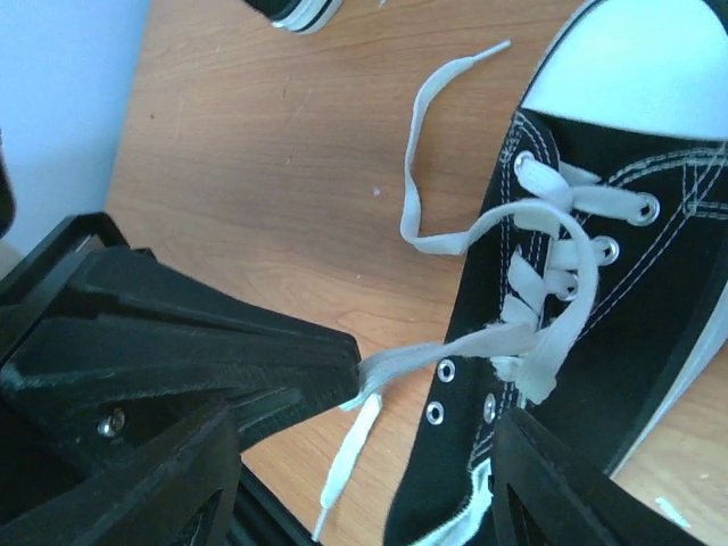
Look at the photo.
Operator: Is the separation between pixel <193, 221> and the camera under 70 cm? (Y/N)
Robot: Y.
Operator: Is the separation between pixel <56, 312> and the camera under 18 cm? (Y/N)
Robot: Y.
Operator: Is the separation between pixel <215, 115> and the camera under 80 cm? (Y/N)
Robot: Y.
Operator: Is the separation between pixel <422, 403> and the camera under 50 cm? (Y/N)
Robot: Y.
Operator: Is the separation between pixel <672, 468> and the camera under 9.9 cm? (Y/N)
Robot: N.
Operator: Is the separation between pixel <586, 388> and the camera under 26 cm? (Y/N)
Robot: Y.
